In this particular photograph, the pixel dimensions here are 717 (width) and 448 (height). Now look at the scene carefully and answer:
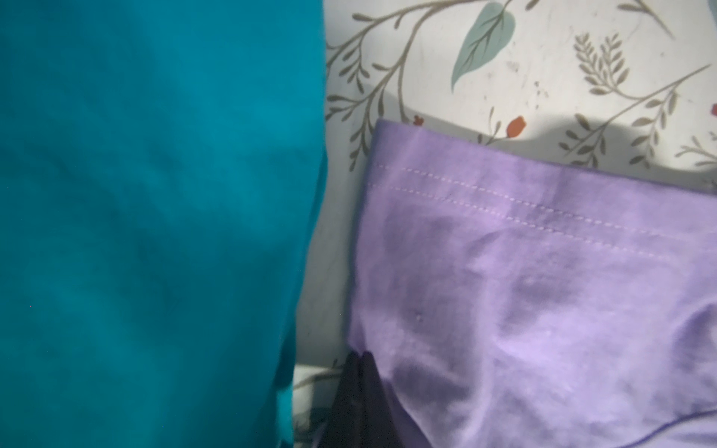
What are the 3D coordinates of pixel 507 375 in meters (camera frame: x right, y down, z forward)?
(0.055, 0.053, 0.094)

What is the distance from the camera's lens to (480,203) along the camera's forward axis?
3.68 inches

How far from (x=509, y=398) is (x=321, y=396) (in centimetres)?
7.2

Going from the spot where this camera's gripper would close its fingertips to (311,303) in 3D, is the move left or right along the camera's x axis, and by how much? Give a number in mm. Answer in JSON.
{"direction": "left", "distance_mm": 17}

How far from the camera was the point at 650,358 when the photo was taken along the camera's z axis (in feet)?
0.288

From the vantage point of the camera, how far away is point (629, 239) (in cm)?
9.1

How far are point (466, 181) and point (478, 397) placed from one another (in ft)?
0.248

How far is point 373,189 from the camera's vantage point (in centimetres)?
9.4

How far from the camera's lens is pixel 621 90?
0.098 m

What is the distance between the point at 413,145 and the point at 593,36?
0.081 metres

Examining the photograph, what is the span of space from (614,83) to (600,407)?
114mm

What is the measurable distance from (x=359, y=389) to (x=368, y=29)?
113mm

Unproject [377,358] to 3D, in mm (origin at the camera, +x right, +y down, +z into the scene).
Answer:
(7, 50, 99)

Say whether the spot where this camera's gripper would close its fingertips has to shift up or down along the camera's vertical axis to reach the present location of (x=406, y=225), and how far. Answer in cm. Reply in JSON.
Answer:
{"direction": "up", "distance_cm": 5.0}

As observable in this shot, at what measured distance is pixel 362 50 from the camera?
0.091m

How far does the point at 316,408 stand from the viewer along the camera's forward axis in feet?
0.329

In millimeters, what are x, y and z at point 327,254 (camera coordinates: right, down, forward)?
(-12, 11, 96)

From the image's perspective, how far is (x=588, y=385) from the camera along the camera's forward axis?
3.51 inches

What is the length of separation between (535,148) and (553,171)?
0.034ft

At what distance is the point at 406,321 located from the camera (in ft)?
0.318

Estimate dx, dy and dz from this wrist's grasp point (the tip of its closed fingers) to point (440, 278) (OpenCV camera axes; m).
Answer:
(0.032, -0.032, 0.000)

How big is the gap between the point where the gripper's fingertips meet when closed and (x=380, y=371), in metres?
0.012
